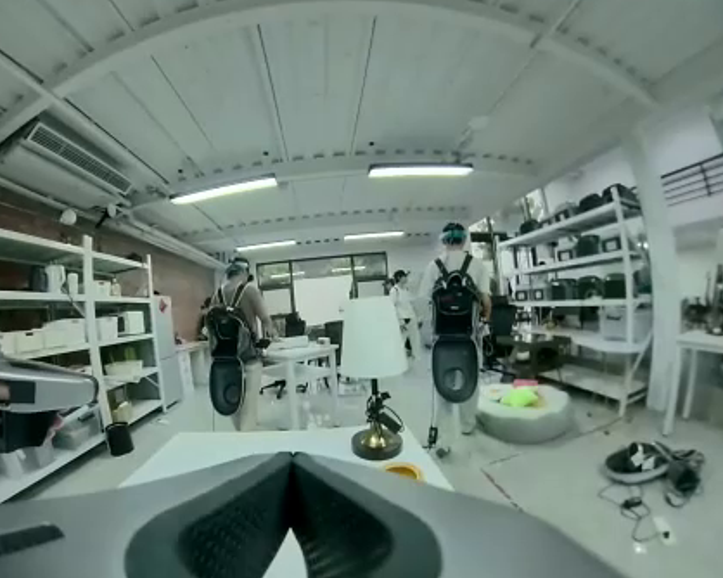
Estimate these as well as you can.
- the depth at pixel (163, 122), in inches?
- Estimated at 64.3 in.
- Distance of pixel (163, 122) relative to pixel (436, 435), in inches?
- Somewhere around 130.3 in.
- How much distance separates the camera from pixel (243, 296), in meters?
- Close to 1.713 m.
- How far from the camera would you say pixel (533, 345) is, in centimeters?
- It's about 284.1 cm away.
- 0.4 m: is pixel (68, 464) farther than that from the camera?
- Yes.
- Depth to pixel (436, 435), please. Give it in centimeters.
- It's 175.7 cm away.
